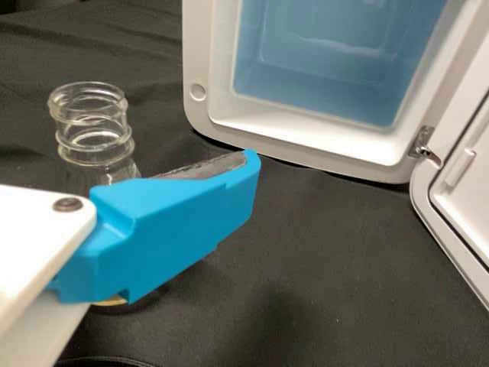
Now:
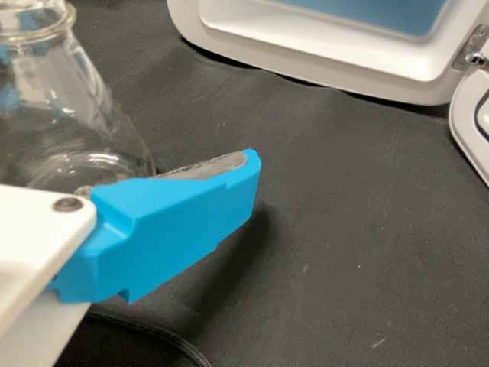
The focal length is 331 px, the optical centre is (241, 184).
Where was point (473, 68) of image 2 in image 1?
[422, 157]
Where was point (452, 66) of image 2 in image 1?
[408, 154]
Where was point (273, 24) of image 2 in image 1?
[267, 120]
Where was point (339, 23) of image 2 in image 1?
[319, 117]
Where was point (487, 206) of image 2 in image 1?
[443, 268]
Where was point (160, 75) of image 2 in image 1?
[176, 160]
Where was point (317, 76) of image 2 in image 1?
[303, 159]
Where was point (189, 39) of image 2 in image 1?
[200, 131]
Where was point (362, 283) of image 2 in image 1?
[341, 334]
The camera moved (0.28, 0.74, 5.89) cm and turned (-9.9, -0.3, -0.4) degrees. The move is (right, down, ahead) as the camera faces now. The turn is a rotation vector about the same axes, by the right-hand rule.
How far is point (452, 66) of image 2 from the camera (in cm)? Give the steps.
Same point in image 1: (408, 154)
Lens distortion: small
With the camera's turn undone = (408, 154) rotated by (9.9, 0.3, 0.4) degrees = (416, 96)
Parallax in x = 416 - 452 = -36 px
Pixels from centre = 416 - 241 = 175 px
Depth = (focal length * move right - pixels from centre * move ahead) / parallax = (331 * 0.28 - 175 * 5.89) / (-36) = (92.68 - 1030.75) / (-36) = -938.07 / (-36) = 26.1 cm
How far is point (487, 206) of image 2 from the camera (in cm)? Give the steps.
Same point in image 1: (443, 268)
Lens distortion: small
With the camera's turn undone = (443, 268) rotated by (9.9, 0.3, 0.4) degrees = (439, 211)
Parallax in x = 439 - 487 = -48 px
Pixels from centre = 439 - 241 = 198 px
Depth = (focal length * move right - pixels from centre * move ahead) / parallax = (331 * 0.28 - 198 * 5.89) / (-48) = (92.68 - 1166.22) / (-48) = -1073.54 / (-48) = 22.4 cm
